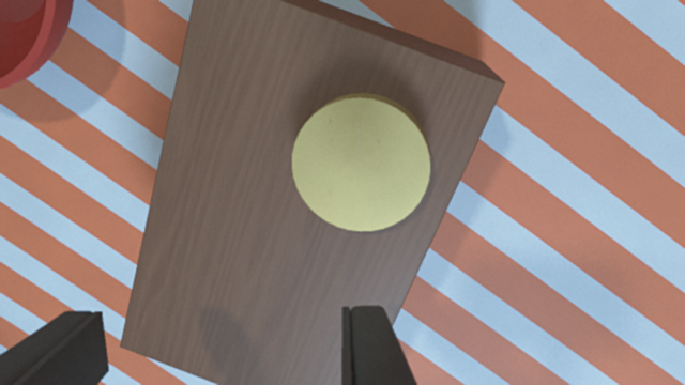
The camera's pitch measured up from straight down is 22°.
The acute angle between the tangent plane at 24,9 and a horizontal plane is 0°.
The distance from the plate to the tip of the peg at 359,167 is 1cm.
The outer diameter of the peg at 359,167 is 4cm.
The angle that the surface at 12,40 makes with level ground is 35°.
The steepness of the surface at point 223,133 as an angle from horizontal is 0°.
